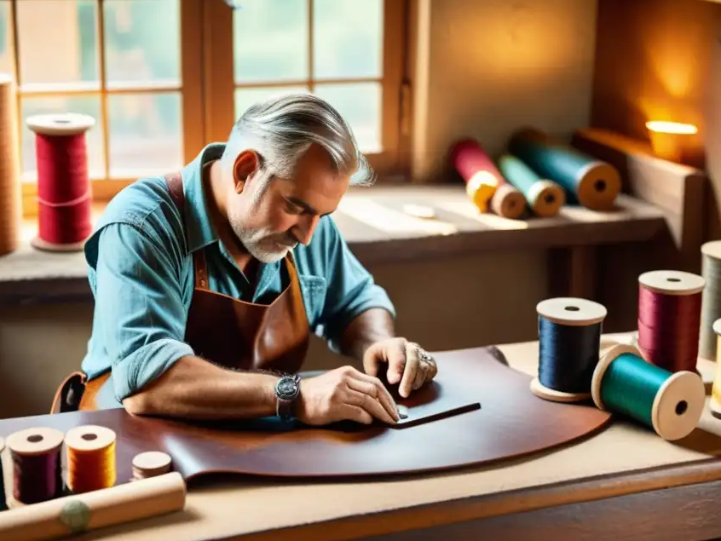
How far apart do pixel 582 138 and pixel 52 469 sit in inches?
115

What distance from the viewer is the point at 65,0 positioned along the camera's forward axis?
4126 millimetres

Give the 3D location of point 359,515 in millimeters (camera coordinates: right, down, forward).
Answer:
(-3, 485, 2351)

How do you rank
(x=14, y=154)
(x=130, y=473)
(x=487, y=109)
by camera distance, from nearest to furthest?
(x=130, y=473) → (x=14, y=154) → (x=487, y=109)

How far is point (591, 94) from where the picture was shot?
15.6 feet

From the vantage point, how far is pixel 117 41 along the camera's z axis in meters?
4.32

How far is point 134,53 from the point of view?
15.4 feet

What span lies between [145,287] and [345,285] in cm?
77

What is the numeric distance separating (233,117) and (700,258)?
1.75m

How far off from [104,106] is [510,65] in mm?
1533

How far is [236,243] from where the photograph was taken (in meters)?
3.05

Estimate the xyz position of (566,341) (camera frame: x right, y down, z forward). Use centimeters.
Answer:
(49, 17, 282)

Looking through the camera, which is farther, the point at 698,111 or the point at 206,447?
the point at 698,111

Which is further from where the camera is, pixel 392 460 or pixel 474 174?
pixel 474 174

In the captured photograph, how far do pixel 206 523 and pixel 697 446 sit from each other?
3.72 feet

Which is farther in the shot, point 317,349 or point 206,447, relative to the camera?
point 317,349

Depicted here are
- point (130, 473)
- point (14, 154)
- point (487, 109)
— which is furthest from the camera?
point (487, 109)

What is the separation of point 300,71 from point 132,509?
2.48 metres

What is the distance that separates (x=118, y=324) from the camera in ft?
9.05

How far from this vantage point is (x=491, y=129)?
15.2ft

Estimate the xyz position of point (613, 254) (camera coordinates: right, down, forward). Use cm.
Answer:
(97, -6, 459)

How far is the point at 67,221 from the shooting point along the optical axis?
3868 mm

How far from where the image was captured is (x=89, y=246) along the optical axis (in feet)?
9.86
